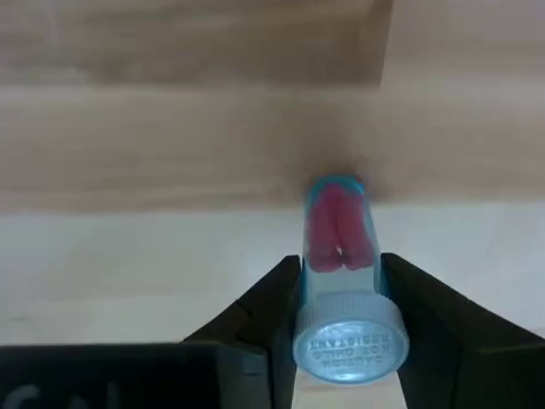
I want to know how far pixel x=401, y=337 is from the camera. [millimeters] 75
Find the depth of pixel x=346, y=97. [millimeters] 108
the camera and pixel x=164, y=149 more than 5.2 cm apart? Yep
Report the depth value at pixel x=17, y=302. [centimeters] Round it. 16
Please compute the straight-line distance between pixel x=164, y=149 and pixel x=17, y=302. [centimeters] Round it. 10
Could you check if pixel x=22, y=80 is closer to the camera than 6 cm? Nope
